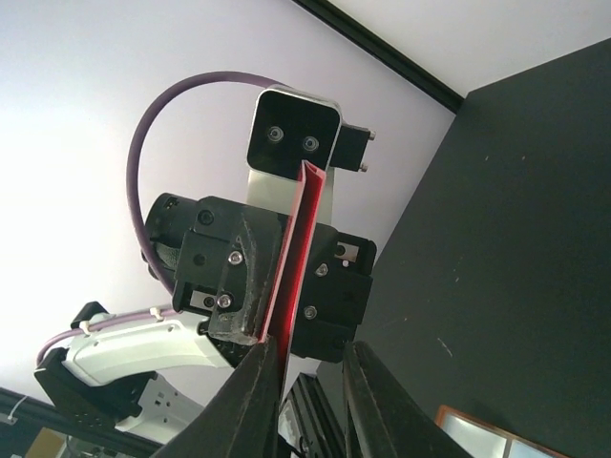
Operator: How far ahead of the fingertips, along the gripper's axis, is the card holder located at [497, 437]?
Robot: 172 mm
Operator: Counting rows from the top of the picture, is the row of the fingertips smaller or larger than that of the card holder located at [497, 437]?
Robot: smaller
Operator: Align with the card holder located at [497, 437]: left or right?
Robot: right
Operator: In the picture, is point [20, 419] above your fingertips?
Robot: no
